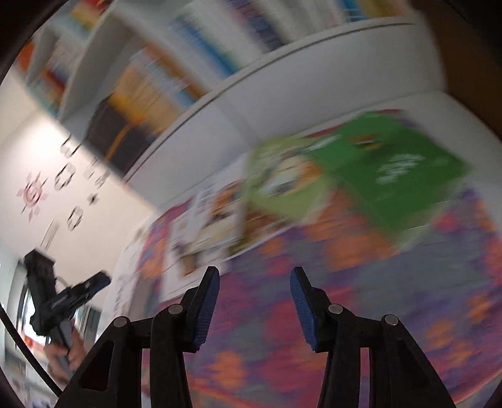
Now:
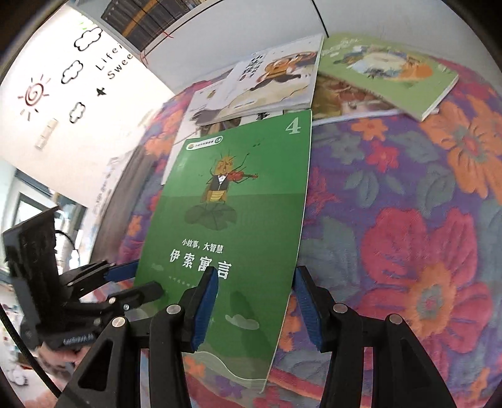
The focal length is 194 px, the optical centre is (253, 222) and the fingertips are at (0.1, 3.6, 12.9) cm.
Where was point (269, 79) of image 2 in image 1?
[217, 215]
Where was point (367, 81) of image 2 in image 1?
[275, 202]
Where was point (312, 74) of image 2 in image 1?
[241, 208]
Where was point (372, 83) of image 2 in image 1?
[278, 202]
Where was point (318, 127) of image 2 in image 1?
[244, 255]
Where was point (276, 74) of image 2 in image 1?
[221, 210]
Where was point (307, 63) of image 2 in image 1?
[239, 195]
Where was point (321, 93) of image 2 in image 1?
[248, 224]
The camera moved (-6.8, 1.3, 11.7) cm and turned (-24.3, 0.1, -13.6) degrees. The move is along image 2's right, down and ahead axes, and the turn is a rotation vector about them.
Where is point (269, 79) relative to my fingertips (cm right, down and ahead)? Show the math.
Match in image 1: (217, 215)
Lens distortion: too large to triangulate
Estimated depth ≈ 19.9 cm
Right of the camera ≈ 2.1 cm
Down from the camera ≈ -18.4 cm
From the fingertips = (right, down, depth) − fingertips = (2.1, -18.4, 19.9) − (0.1, 3.6, 12.9) = (2.0, -22.0, 7.0) cm
Would closing now pinch that exact spot? no
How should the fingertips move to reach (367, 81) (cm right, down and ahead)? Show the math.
Match in image 1: (275, 202)
Lens distortion: too large to triangulate
Estimated depth ≈ 13.9 cm
Right of the camera ≈ 12.3 cm
Down from the camera ≈ -15.3 cm
From the fingertips = (right, down, depth) − fingertips = (12.3, -15.3, 13.9) − (0.1, 3.6, 12.9) = (12.2, -18.9, 1.0) cm
Would closing now pinch that exact spot? no
